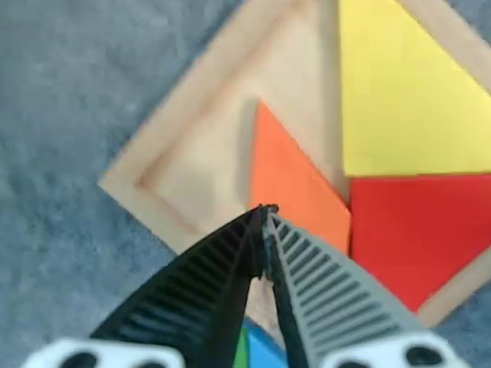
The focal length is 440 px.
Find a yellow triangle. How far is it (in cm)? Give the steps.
Pixel: (418, 117)
Endpoints: (344, 166), (451, 57)
Size in pixels = sqrt((451 - 344)**2 + (166 - 57)**2) = 153 px
Actual size ~ 4.7 cm
Distance from the camera = focal length * actual size / size in pixels = 440 * 4.7 / 153 = 13.5 cm
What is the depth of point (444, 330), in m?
0.17
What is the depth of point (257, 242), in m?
0.12
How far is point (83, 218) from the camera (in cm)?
16.6
